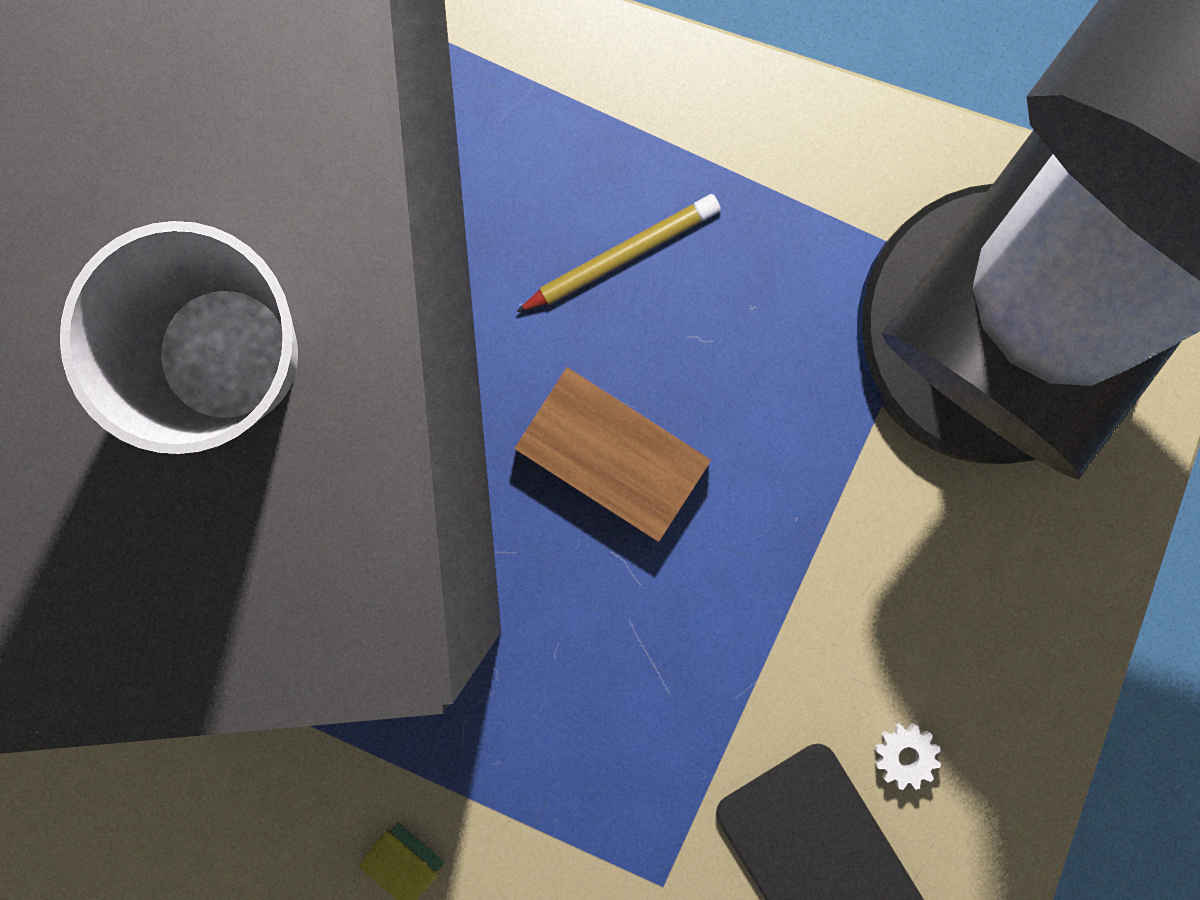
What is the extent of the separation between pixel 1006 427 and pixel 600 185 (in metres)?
0.294

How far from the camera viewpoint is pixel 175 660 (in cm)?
92.8

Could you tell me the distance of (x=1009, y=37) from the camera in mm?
2112

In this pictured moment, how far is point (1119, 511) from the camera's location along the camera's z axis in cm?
138.9

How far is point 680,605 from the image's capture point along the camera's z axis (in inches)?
54.63

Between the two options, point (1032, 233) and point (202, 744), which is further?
point (202, 744)

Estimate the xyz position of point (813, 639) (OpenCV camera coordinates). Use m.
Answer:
(0.109, 0.097, 1.388)

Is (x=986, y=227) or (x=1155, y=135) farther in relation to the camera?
(x=986, y=227)

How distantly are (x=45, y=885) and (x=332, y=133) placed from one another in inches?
23.41

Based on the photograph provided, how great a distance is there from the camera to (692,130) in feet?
4.564

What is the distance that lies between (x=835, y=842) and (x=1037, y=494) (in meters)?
0.205

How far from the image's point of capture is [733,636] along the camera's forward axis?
4.552 feet

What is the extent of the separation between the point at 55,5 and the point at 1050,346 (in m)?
0.389

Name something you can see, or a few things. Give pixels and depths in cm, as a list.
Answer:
- gear [917,766]: 137.2 cm
- pen [623,252]: 138.0 cm

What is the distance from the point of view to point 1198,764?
210.5cm

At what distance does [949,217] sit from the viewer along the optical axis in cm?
135.5

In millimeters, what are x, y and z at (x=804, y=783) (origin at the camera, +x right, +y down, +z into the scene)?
(104, 169, 1379)

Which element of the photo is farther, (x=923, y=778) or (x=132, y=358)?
(x=923, y=778)
